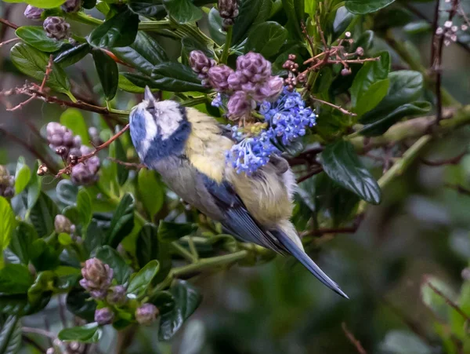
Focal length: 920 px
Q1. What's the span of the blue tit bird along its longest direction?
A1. 12.3 centimeters

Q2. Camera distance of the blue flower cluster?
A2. 34.5 centimeters

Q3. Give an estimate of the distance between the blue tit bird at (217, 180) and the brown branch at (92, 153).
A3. 7.3 centimeters

